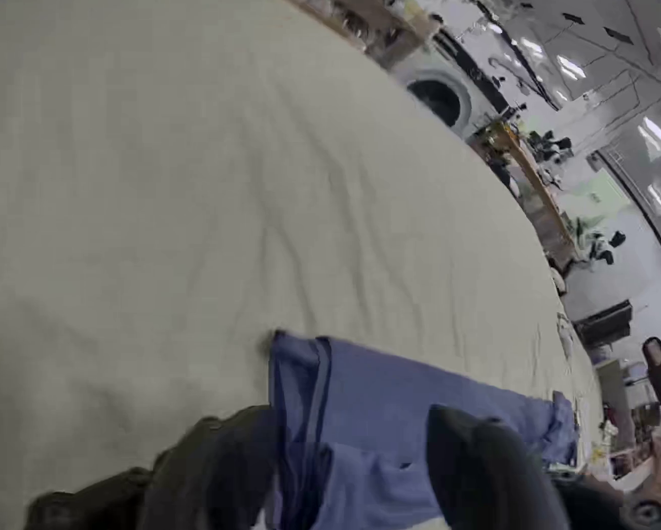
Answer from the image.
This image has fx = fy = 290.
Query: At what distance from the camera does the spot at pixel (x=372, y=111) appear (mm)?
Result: 461 millimeters
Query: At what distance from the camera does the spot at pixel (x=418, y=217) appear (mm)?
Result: 374 millimeters
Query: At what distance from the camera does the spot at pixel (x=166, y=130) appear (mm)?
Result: 181 millimeters
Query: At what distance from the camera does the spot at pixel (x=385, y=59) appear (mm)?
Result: 1322 millimeters
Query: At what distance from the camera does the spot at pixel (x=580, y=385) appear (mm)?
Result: 719 millimeters
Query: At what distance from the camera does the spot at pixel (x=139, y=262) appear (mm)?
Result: 138 millimeters
